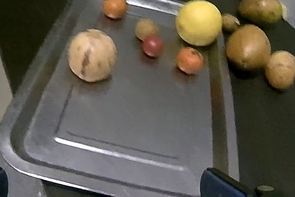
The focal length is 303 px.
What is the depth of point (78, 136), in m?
0.262
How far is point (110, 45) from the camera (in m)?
0.292
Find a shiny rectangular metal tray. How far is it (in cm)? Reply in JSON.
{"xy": [130, 140], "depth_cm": 26.7}
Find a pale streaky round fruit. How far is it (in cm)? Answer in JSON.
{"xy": [92, 55], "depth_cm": 28.3}
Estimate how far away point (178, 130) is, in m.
0.282
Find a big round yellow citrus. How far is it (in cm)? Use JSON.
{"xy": [197, 22], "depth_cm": 33.7}
